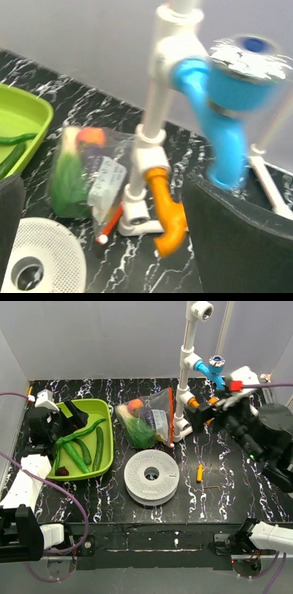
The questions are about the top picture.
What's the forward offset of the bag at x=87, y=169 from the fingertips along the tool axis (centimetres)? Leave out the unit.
23.5
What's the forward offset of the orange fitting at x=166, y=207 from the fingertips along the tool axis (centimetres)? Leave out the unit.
5.6
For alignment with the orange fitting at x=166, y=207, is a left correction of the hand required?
no
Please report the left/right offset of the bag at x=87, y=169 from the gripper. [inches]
left by 1.0
